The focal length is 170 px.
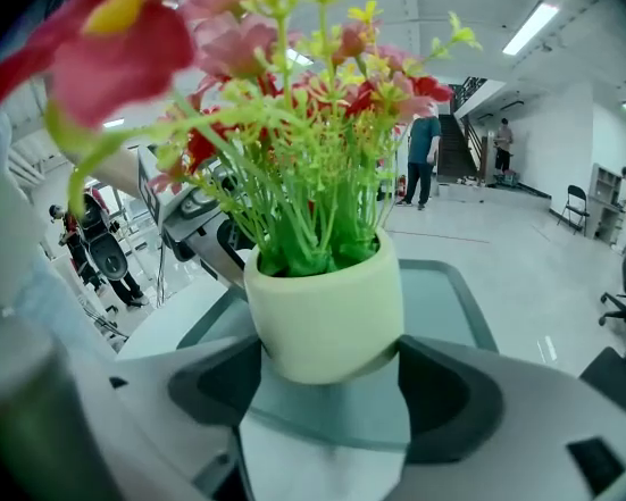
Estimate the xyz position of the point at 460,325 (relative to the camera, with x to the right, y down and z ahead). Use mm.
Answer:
(169, 87, 148)

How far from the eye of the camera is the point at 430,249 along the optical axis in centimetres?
148.4

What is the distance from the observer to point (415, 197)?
8.699ft

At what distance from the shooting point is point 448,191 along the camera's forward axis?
110.32 inches

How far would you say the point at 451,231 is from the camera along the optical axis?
1726 mm

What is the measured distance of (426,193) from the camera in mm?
2315

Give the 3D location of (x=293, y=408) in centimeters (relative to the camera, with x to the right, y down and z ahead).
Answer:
(-1.9, 13.6, 11.7)

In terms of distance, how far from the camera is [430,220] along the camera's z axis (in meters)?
2.051

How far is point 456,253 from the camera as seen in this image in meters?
1.351

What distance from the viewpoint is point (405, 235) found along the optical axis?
177.7 cm

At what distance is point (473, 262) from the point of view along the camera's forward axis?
120.0 cm

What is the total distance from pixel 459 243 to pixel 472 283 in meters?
0.647

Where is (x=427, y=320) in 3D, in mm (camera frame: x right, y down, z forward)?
(135, 84, 170)
